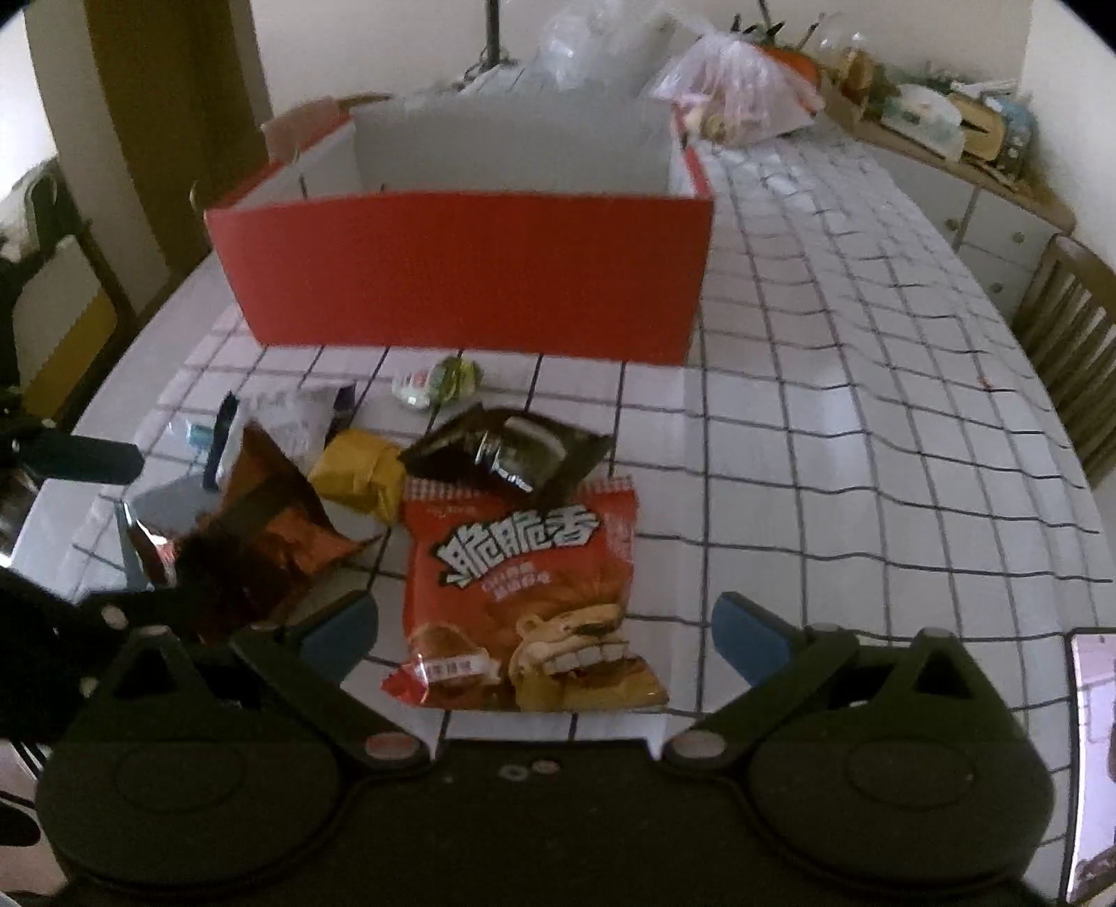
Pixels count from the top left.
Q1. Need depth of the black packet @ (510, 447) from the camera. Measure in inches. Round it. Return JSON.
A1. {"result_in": 8}

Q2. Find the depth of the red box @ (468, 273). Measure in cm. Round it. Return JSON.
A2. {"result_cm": 25}

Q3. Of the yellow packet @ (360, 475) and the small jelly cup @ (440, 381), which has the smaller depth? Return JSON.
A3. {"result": "yellow packet"}

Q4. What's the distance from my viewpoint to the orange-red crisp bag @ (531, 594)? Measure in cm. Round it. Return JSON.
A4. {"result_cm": 18}

